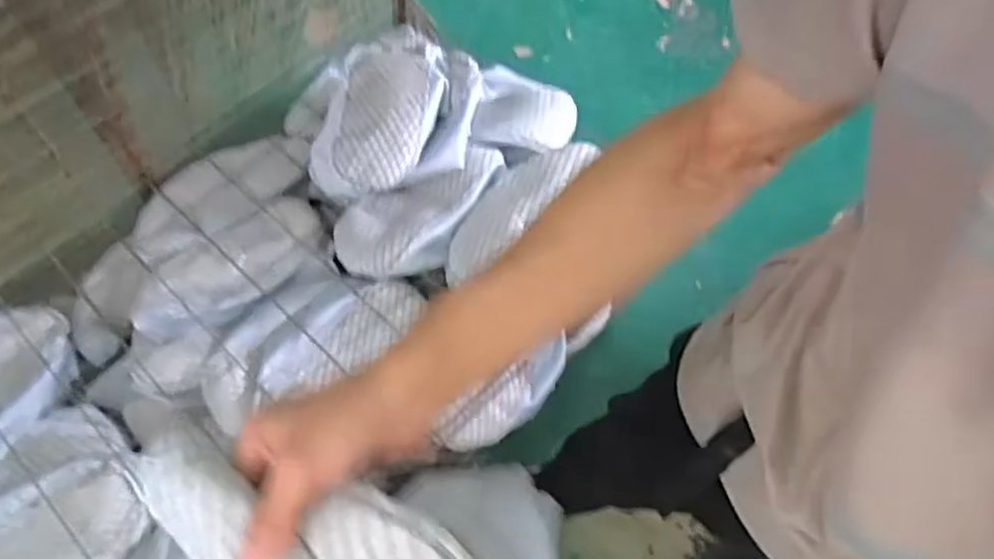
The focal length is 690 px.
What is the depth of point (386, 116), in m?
1.088
